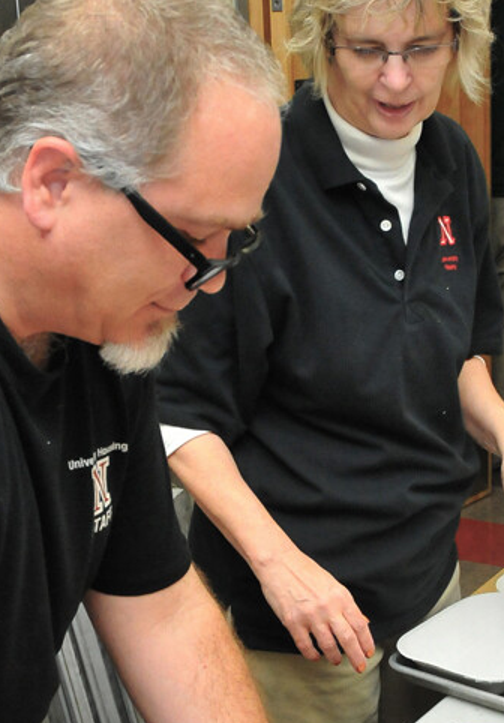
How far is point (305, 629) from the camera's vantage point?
6.28 feet

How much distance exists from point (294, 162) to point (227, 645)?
0.82 m

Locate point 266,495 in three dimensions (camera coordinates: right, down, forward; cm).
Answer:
(2, 20, 226)

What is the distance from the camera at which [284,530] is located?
7.35 ft

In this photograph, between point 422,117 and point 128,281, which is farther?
point 422,117

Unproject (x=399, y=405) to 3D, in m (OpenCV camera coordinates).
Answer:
(0.22, 0.07, 2.24)

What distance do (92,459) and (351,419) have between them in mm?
801

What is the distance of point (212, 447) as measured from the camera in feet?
6.78

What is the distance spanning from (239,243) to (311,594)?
55 cm

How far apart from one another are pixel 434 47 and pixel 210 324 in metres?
0.50

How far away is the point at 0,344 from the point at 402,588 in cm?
112

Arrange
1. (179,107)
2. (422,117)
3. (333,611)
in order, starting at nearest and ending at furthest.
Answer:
(179,107)
(333,611)
(422,117)

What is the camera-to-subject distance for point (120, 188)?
1.25 m

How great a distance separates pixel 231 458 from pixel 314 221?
371mm

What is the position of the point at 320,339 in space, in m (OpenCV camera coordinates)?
(0.10, -0.03, 2.20)

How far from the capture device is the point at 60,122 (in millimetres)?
1259

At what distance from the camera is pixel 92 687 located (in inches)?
93.8

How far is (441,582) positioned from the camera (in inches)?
95.0

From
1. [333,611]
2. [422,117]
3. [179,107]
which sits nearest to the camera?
[179,107]

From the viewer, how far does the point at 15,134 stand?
1.28 metres

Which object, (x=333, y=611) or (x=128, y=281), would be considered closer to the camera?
(x=128, y=281)

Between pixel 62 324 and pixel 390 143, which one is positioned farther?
pixel 390 143

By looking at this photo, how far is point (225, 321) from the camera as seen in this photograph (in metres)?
2.16
